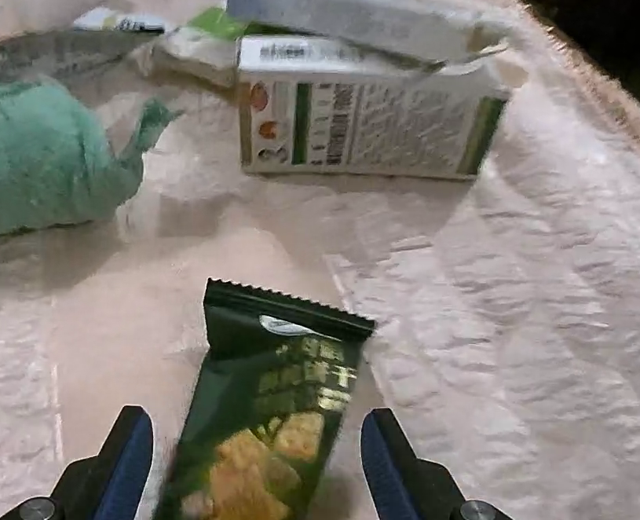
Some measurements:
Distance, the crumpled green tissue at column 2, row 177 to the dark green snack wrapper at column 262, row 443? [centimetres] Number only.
11.9

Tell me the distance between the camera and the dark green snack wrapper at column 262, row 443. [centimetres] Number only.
10.8

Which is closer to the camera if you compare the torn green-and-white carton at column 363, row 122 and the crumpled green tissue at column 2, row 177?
crumpled green tissue

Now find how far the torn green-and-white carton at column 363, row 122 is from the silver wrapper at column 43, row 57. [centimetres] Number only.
14.9

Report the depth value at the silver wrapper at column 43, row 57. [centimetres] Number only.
18.5

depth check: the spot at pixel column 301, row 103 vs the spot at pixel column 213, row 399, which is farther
spot at pixel column 301, row 103

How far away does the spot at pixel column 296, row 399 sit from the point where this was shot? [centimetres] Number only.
11.6

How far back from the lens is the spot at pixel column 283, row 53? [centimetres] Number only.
16.5

